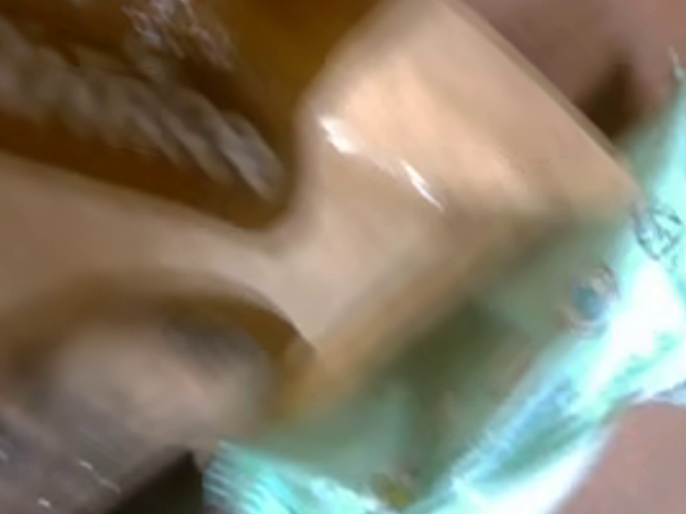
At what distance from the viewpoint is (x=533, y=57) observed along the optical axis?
156mm

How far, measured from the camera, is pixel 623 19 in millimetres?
154

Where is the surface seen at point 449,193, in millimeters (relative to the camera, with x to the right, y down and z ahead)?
(18, -11, 137)

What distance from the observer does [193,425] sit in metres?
0.19

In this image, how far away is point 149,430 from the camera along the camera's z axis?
0.617 feet

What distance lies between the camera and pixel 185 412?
0.18m

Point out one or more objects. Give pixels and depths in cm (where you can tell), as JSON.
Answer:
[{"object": "teal packet", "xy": [541, 379], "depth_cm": 12.6}, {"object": "brown-gold packet", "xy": [108, 72]}]

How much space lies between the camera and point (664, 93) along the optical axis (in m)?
0.16

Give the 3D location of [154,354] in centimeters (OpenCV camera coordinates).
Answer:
(-3.6, 1.9, 17.7)

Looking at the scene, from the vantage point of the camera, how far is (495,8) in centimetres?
15.0

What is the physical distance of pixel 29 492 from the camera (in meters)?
0.19

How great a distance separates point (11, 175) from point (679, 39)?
0.13 metres

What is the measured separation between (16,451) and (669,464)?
0.16 metres
